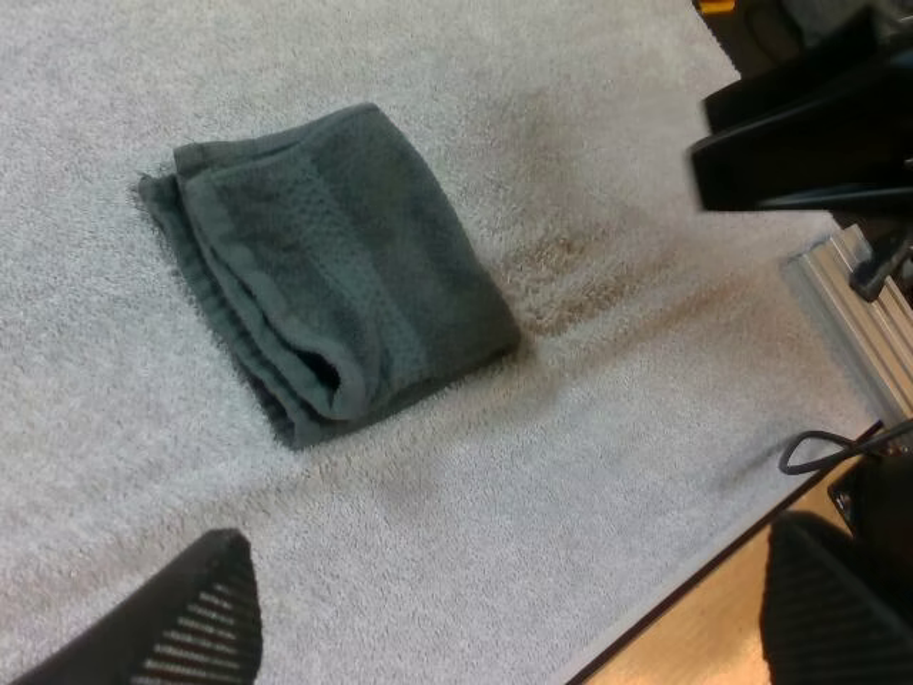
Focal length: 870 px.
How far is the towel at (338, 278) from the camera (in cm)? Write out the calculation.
True span ≈ 15.6 cm
Opposite edges: (261, 138), (407, 403)
Apparent span = √((407 - 261)² + (403 - 138)²) = 303 px
Depth = focal length · true span / apparent span = 870 · 15.6 / 303 = 44.8 cm
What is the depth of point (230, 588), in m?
0.09
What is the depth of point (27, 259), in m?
0.38
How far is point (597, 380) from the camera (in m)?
0.49
